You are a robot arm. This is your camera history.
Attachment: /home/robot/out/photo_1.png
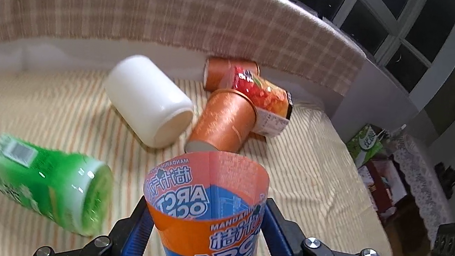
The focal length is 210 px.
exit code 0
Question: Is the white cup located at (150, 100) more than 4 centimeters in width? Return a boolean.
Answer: true

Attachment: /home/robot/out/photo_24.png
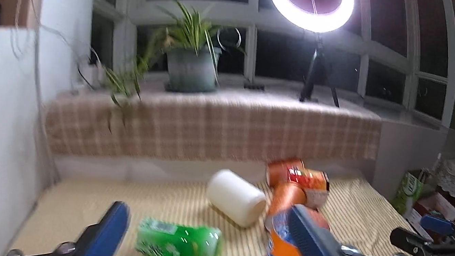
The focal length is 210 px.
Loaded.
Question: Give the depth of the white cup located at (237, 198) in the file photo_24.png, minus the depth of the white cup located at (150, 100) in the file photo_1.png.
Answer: 14.1 centimeters

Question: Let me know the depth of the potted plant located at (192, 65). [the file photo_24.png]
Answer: roughly 49.0 centimeters

